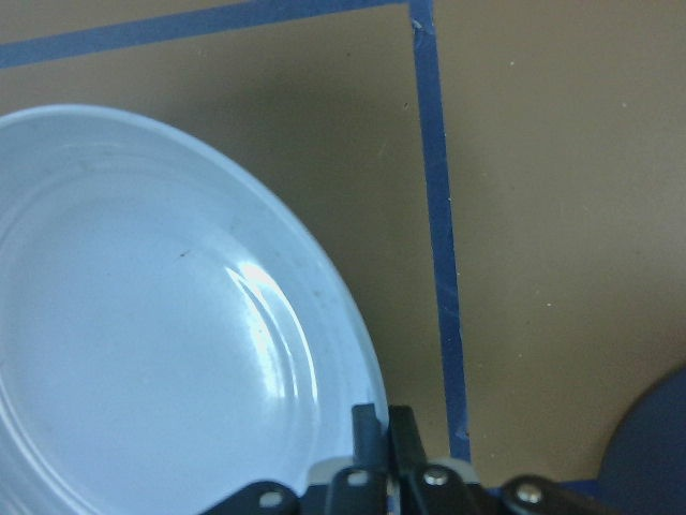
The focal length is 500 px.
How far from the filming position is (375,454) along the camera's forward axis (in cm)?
12.7

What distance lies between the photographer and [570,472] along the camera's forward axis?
0.242 metres

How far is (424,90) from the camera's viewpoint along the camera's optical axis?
0.690ft

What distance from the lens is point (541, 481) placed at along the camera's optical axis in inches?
4.23

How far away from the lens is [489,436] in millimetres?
241

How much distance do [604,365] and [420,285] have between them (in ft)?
0.304

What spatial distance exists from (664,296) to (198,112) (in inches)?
8.72

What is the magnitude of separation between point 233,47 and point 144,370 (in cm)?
13.6

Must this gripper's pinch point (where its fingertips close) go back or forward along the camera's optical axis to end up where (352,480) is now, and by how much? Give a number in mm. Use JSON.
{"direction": "back", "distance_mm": 48}

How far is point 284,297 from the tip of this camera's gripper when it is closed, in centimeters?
5.5

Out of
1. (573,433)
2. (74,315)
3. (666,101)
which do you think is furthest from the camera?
(573,433)

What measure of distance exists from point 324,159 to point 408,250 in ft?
0.182

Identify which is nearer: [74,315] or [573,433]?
[74,315]

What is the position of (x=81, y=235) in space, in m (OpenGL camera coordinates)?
(-0.091, 0.008, -0.172)

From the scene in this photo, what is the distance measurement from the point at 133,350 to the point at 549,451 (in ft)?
0.638

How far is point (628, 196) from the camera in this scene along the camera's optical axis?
0.701ft

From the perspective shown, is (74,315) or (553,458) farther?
(553,458)

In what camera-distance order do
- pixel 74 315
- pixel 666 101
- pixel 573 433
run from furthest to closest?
pixel 573 433 → pixel 666 101 → pixel 74 315

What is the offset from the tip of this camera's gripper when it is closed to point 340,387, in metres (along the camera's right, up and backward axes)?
(-0.013, 0.014, -0.008)

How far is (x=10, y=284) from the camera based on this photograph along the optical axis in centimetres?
17.9

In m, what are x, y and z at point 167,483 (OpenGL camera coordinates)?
(-0.068, -0.086, -0.189)

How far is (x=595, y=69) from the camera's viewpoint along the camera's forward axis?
0.670ft

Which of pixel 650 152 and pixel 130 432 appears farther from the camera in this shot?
pixel 650 152

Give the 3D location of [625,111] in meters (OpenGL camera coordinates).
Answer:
(0.117, 0.061, -0.207)

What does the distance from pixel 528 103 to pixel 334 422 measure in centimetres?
15.0

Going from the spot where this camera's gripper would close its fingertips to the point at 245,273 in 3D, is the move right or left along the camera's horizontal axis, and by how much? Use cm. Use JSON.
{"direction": "left", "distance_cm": 4.6}

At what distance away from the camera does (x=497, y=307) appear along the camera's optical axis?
0.227 m
